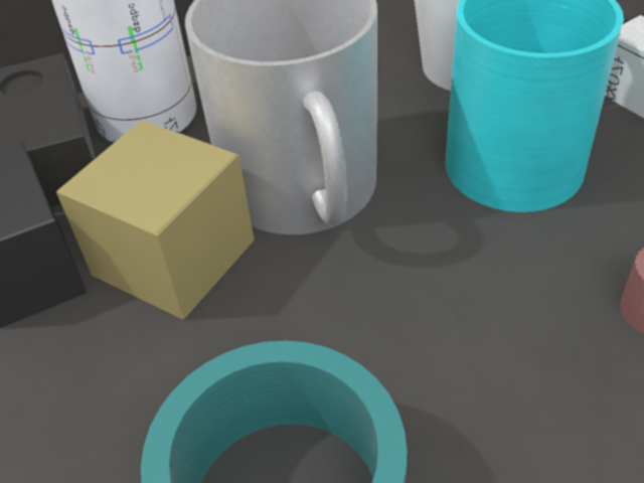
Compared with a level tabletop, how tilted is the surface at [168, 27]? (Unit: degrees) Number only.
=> 90
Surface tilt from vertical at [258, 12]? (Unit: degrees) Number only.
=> 0
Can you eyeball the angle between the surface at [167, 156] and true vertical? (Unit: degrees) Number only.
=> 90
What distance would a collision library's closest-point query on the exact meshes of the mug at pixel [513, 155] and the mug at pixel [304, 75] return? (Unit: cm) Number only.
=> 4
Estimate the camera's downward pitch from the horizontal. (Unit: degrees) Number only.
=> 46
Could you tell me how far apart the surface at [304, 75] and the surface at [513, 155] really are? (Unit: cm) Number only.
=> 12
